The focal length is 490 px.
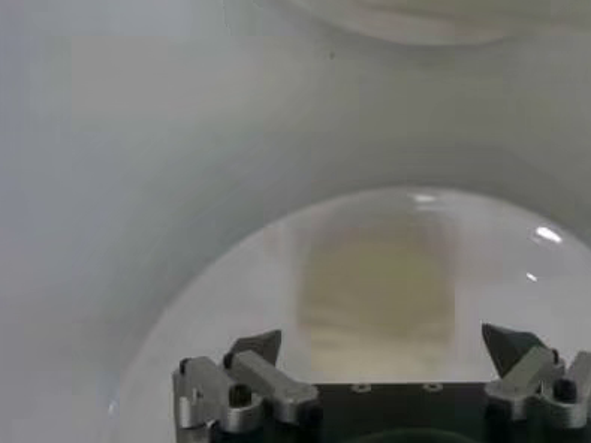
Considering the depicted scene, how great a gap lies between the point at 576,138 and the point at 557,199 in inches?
1.52

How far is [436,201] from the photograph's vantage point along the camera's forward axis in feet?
0.82

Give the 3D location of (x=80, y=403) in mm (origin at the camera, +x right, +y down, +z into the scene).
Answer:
(-111, 95, 272)

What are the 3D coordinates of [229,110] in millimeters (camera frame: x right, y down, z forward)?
(-34, -60, 272)

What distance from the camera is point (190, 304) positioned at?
0.831 feet

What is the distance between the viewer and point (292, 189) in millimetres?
271

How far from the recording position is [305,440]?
0.14m

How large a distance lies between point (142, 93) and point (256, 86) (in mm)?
59

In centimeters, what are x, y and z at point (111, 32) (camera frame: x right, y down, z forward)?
(-9.5, -9.9, 27.2)

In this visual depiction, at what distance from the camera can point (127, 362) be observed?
0.27 m

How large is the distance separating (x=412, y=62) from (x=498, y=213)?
0.320ft

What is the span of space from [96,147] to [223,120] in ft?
0.22

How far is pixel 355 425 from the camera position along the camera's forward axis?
0.14m

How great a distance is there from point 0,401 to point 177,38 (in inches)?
8.21

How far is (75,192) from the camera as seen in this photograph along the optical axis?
0.892 feet

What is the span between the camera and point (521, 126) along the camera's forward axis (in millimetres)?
273

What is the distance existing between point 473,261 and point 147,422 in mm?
188

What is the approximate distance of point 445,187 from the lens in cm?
27.2
